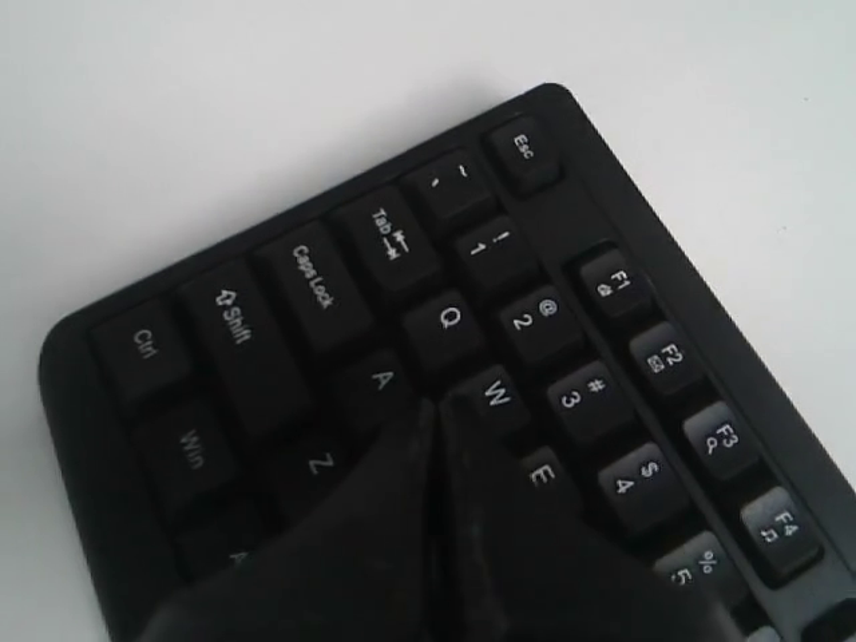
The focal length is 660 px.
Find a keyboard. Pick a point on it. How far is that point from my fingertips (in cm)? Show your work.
Where the fingertips would meet: at (435, 480), depth ~ 12.0 cm
Keyboard: at (498, 268), depth ~ 14.5 cm
Forward = object depth - fingertip depth = 14.5 - 12.0 = 2.5 cm
Right of the fingertips ~ 1.4 cm
Down from the fingertips ~ -4.0 cm
Distance = sqrt(forward**2 + right**2 + down**2) = sqrt(2.5**2 + 1.4**2 + (-4.0)**2) = 4.9 cm
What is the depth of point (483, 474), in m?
0.086
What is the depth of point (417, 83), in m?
0.186
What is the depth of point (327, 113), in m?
0.182
